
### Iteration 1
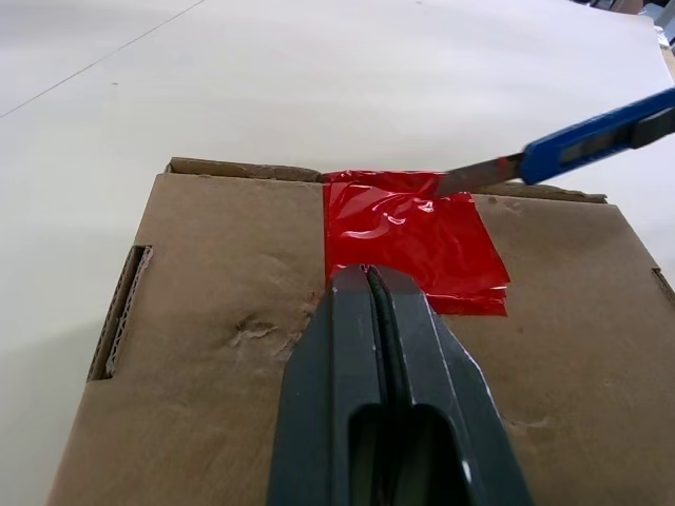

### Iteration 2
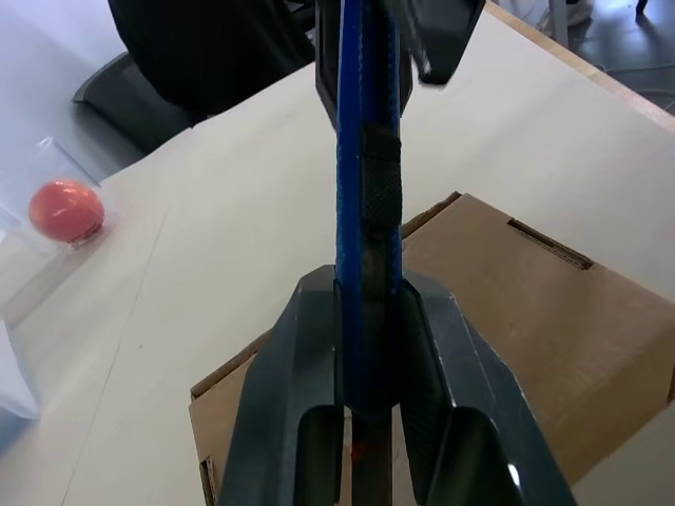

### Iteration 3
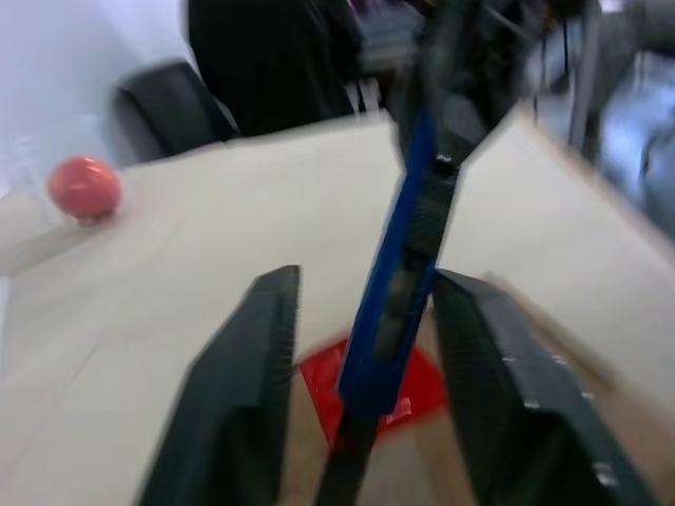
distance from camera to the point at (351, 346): 9.9 cm.
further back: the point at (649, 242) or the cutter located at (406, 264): The point at (649, 242).
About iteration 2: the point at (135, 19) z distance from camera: 83.8 cm.
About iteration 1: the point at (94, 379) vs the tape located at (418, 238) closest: The point at (94, 379).
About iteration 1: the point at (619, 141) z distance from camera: 12.3 cm.
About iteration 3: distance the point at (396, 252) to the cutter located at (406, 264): 0.4 cm.
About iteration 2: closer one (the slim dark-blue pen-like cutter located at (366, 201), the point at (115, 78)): The slim dark-blue pen-like cutter located at (366, 201).
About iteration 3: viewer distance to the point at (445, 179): 10.8 cm.
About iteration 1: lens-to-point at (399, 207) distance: 13.0 cm.
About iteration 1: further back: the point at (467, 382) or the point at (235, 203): The point at (235, 203).
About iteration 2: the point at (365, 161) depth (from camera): 8.4 cm.
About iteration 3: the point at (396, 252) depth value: 9.9 cm.
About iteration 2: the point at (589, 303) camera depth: 12.2 cm.
